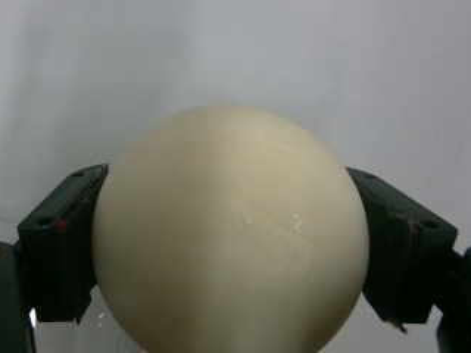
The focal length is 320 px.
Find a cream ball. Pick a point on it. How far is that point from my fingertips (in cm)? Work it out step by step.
Where the fingertips would meet: pixel (217, 197), depth ≈ 11.4 cm
Cream ball: pixel (230, 227), depth ≈ 6.6 cm
Forward = object depth − fingertip depth = 6.6 − 11.4 = -4.8 cm
Right of the fingertips ≈ -0.1 cm
Down from the fingertips ≈ 0.3 cm
Total distance = √(forward² + right² + down²) = √((-4.8)² + (-0.1)² + 0.3²) = 4.8 cm
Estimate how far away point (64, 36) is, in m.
0.136
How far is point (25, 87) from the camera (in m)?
0.137
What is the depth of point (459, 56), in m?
0.128
